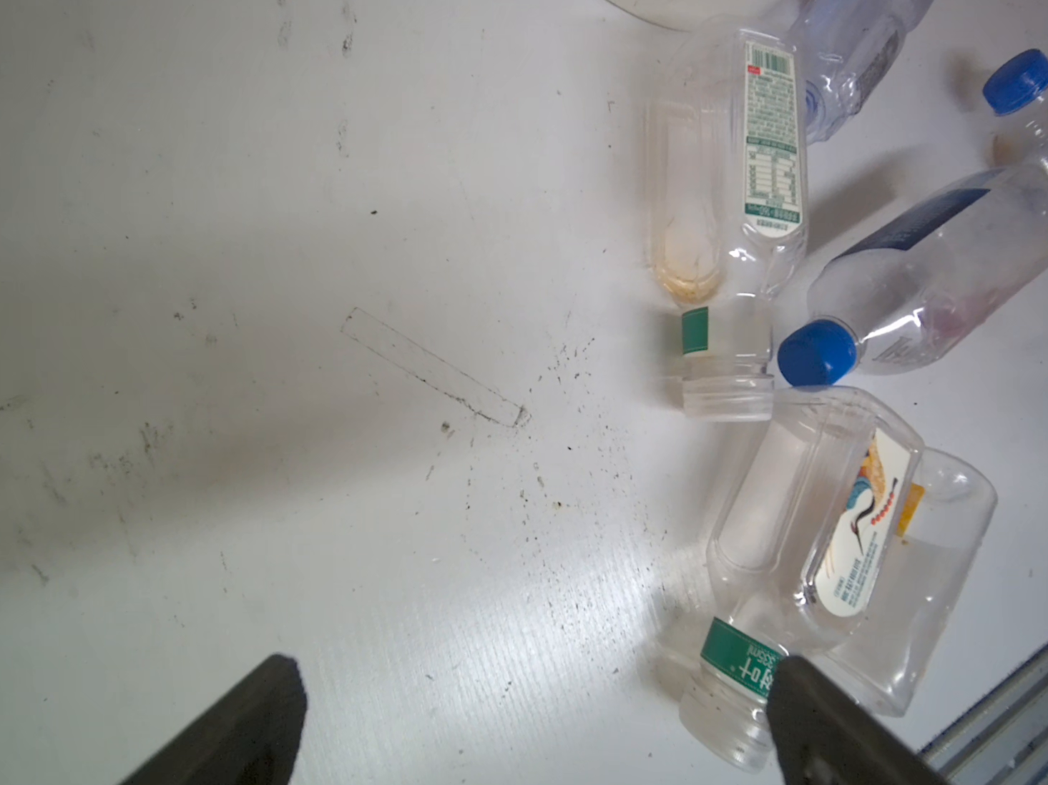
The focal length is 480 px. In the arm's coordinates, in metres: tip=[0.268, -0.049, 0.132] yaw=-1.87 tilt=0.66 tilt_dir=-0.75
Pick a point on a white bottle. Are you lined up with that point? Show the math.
White bottle: pixel (908, 291)
Going straight down, the gripper lands at: (448, 567)
Offset right in the image ≈ 0.204 m
Offset up in the image ≈ 0.117 m
Image right, in the arm's axes = (cos(yaw), sin(yaw)) = (cos(-1.87), sin(-1.87)) = (-0.295, -0.956)
Image up, in the arm's axes = (-sin(yaw), cos(yaw)) = (0.956, -0.295)
Move = offset right × image right + offset up × image up = 0.204 × (-0.295, -0.956) + 0.117 × (0.956, -0.295) = (0.052, -0.230) m
Goal = tip + move = (0.268, -0.049) + (0.052, -0.230) = (0.320, -0.279) m
Length of the move = √(0.052² + (-0.230)²) = 0.236 m
Lined up (within 0.02 m)? 0.236 ≥ 0.02, so no
